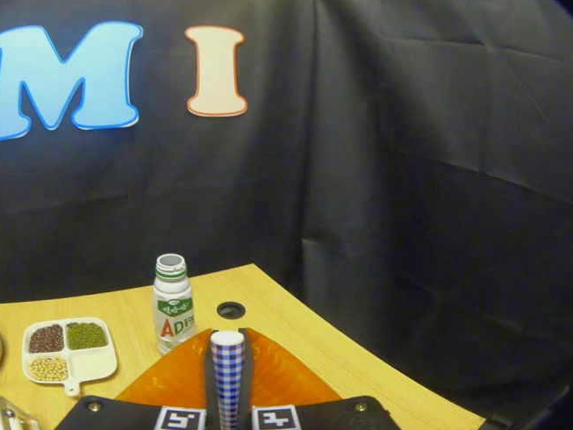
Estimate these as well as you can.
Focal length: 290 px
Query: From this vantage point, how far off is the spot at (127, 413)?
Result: About 5.4 cm
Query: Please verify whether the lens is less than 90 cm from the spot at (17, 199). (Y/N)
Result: Y
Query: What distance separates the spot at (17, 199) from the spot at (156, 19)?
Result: About 58.9 cm
